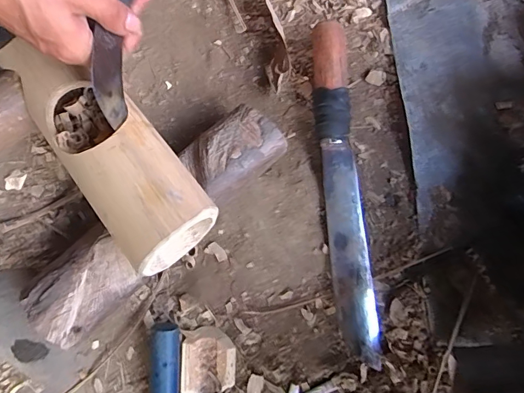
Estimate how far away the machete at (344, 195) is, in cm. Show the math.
Endpoints: (322, 22), (364, 363)
Real size ≈ 35.3 cm
Apparent size = √((364 - 322)² + (363 - 22)²) = 344 px
Focal length ≈ 410 px
Distance from the camera = focal length × real size / apparent size = 410 × 35.3 / 344 = 42.1 cm
